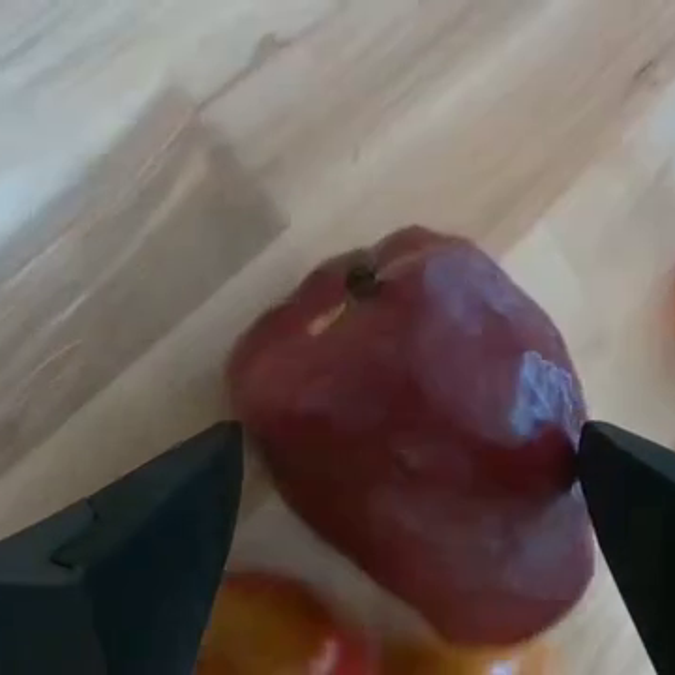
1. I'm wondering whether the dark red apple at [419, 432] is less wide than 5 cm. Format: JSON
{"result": false}
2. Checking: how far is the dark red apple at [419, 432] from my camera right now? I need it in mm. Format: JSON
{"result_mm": 100}
